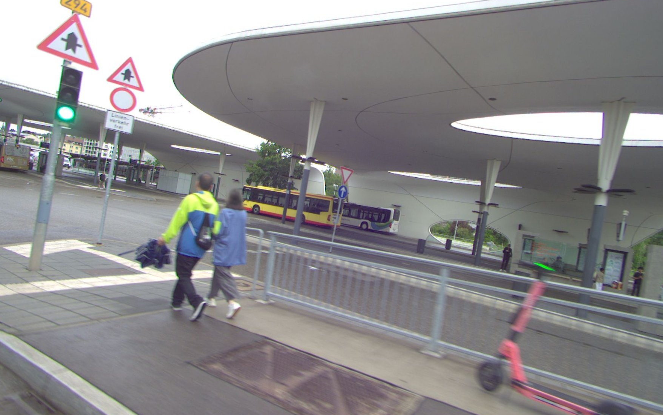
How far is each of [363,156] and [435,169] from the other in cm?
610

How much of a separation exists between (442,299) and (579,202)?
104 feet

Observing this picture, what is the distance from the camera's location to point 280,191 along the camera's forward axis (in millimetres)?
40629

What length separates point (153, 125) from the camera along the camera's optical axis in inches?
1584

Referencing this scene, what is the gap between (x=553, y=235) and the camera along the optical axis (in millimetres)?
39103

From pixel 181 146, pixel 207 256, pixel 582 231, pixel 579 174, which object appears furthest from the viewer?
pixel 181 146

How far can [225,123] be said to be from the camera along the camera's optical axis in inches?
1229

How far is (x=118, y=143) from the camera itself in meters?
63.6

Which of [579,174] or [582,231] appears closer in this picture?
[579,174]

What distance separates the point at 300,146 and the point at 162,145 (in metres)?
36.5

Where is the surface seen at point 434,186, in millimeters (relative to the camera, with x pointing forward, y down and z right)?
(44900, -2436, 12412)

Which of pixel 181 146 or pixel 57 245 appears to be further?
pixel 181 146

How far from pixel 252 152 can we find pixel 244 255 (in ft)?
145

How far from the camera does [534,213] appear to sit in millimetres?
40056

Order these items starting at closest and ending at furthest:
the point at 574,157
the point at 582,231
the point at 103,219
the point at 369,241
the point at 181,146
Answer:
the point at 103,219 → the point at 574,157 → the point at 369,241 → the point at 582,231 → the point at 181,146

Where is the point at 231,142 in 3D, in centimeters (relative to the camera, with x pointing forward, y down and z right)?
(4598, -771, -1227)

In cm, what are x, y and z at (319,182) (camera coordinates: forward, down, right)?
(5461, -358, -170)

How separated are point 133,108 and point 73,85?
3.70 m

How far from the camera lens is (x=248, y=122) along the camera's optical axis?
2570 cm

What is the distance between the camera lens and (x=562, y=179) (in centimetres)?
2537

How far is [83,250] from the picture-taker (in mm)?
8201

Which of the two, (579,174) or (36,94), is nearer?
(579,174)

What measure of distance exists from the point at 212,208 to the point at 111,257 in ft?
15.1
